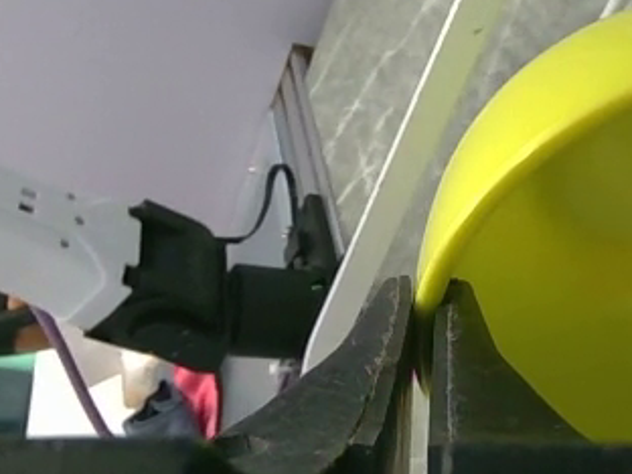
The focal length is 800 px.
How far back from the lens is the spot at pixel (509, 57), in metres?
0.374 m
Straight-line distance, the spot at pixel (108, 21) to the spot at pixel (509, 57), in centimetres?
44.7 cm
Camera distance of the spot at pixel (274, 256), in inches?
28.2 in
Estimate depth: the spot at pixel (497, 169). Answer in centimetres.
12.0 cm
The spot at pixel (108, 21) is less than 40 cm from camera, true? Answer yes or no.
no
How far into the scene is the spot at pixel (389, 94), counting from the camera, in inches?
20.3 in
